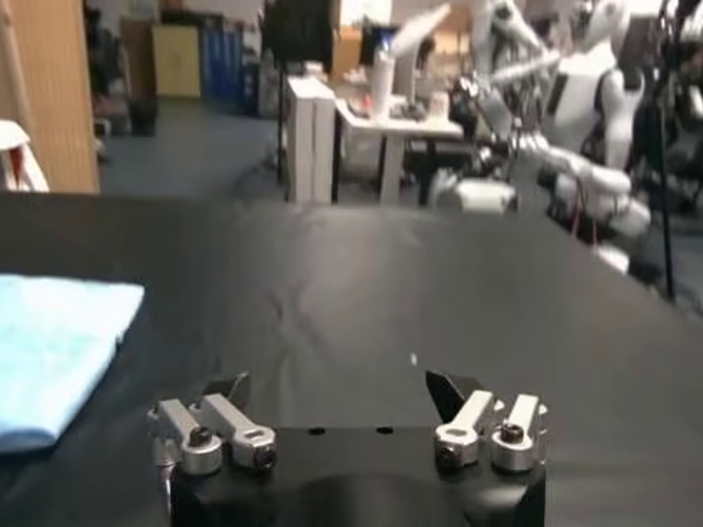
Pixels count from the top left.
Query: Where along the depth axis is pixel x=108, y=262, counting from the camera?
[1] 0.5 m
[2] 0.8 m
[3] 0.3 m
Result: 1
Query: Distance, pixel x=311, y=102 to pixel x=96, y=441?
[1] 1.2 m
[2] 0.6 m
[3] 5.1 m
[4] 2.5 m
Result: 1
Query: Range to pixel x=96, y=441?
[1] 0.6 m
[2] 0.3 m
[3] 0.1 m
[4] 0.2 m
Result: 2
